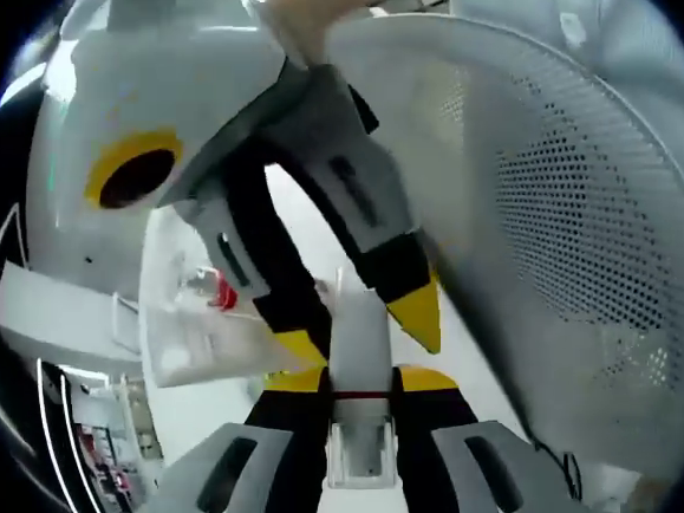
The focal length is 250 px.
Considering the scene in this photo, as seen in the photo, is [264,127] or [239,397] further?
[239,397]

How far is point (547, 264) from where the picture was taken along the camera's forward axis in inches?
5.77

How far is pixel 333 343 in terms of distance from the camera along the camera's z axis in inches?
4.32

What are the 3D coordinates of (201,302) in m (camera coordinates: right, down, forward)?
(-0.101, 0.032, 0.157)

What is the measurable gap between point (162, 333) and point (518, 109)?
311mm

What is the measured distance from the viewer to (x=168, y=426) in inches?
20.23

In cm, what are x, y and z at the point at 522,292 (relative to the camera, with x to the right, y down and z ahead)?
(14.7, 2.9, 16.4)

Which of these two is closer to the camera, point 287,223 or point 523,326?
point 523,326

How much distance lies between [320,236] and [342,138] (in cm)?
23.7

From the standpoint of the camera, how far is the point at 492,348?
0.174 m

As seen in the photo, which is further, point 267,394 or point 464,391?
point 464,391

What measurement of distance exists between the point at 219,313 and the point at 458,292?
0.660 feet

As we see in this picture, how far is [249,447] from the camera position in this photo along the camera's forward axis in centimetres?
5.1

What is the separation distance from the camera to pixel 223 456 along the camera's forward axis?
4.4cm

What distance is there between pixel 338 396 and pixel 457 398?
1.87 inches

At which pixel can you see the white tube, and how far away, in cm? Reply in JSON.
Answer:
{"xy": [362, 359], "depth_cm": 10.1}

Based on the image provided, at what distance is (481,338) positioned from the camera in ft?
0.600

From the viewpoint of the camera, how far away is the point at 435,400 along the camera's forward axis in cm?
7.3
